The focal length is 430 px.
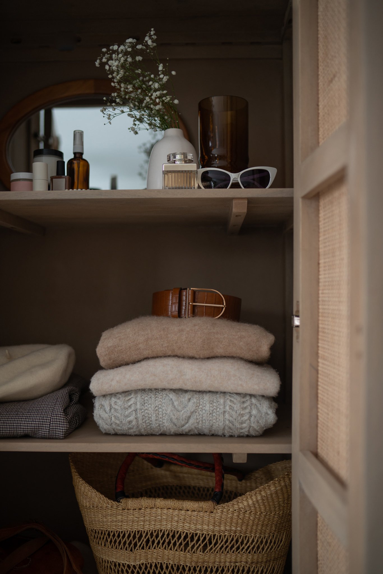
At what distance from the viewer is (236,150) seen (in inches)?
41.5

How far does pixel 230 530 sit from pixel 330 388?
18.2 inches

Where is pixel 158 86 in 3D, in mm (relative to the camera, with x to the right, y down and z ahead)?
(-82, -502, 1075)

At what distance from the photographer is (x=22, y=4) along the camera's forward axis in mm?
1135

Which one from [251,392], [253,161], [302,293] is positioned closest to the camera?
[302,293]

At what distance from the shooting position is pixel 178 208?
1021 millimetres

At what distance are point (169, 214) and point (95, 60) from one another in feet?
1.80

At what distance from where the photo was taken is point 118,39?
1246 millimetres

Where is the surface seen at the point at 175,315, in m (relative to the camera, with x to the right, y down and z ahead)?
(-0.04, 0.07, 1.00)

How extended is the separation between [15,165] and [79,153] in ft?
1.01

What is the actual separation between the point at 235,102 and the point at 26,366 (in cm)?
81

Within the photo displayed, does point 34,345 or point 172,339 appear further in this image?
point 34,345

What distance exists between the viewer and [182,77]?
1.25m

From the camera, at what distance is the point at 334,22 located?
0.60 metres

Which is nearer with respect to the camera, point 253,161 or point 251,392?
point 251,392

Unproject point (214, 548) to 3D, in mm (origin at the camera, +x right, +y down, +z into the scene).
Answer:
(49, 543, 892)

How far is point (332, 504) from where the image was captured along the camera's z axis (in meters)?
0.52

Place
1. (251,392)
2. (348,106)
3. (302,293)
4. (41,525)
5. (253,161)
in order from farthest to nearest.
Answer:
(253,161)
(41,525)
(251,392)
(302,293)
(348,106)

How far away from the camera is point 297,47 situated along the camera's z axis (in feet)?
2.45

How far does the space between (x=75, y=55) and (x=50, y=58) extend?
0.07 meters

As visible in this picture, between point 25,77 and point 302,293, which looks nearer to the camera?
point 302,293

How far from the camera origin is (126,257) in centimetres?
127

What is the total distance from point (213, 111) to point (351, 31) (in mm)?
645
